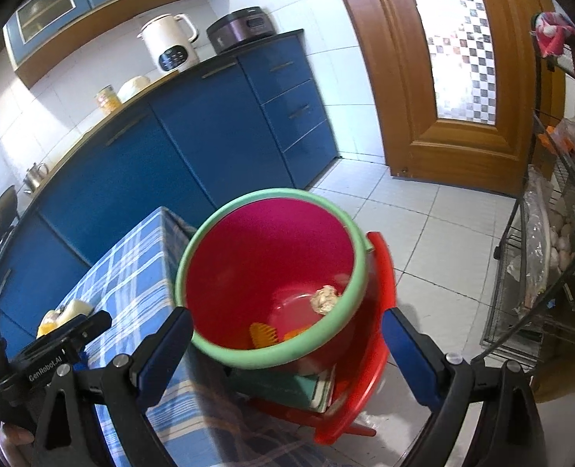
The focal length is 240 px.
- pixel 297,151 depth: 108.4 centimeters.
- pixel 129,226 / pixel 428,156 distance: 116.5 centimeters.
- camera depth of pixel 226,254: 37.9 centimeters.
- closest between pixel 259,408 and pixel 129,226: Pixel 259,408.
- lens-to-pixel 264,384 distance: 39.9 centimeters.
